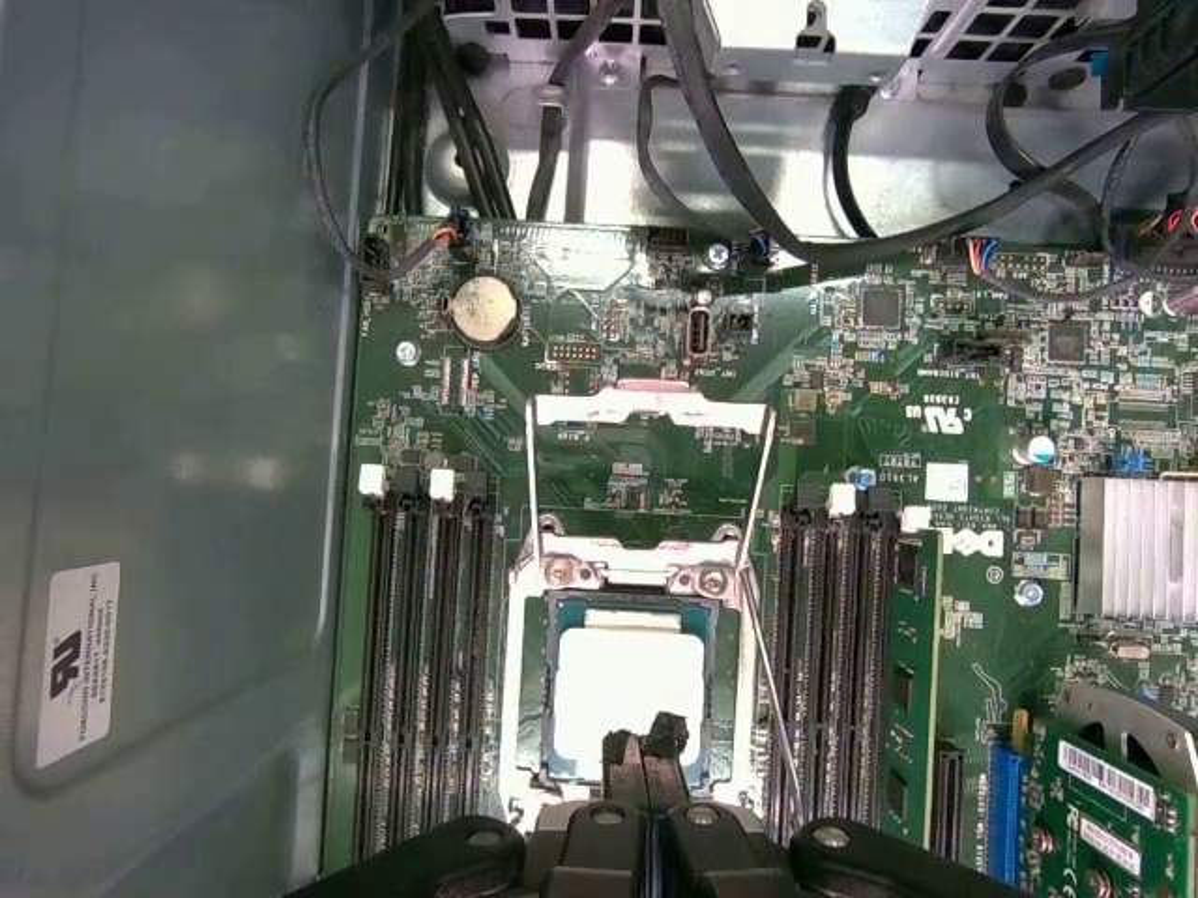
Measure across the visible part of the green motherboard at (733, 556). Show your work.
True size ~ 22.8 cm
Edges: (345, 544), (1076, 567)
Size in the image = sqrt((1076 - 345)**2 + (567 - 544)**2) = 731 px
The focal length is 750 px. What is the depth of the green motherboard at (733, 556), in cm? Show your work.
Depth = focal length * true size / size in the image = 750 * 22.8 / 731 = 23.4 cm
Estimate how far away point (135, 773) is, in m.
0.137
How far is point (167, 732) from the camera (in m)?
0.146
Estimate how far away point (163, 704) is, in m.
0.144
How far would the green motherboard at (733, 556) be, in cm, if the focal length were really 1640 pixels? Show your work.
Depth = focal length * true size / size in the image = 1640 * 22.8 / 731 = 51.2 cm
